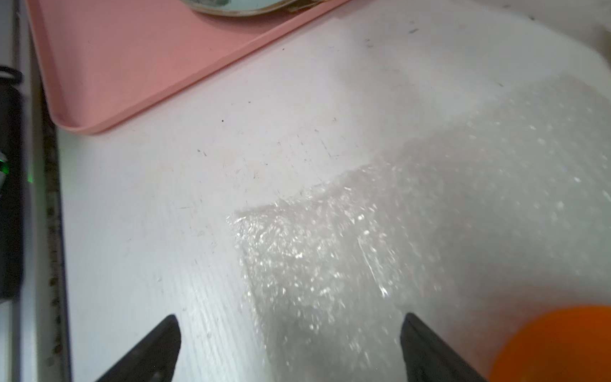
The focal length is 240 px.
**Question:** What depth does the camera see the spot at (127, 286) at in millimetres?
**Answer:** 156 millimetres.

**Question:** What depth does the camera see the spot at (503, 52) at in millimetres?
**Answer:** 219 millimetres.

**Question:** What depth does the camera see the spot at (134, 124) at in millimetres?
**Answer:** 199 millimetres.

